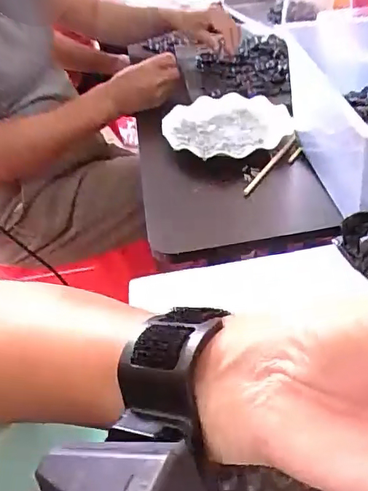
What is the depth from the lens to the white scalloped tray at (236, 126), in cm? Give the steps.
Opposite edges: (161, 131), (294, 124)
Actual size parallel to the image plane ≈ 18.9 cm
Apparent size = √((294 − 161)² + (131 − 124)²) = 133 px
Focal length ≈ 460 px
Depth = focal length × actual size ÷ apparent size = 460 × 18.9 ÷ 133 = 65.4 cm
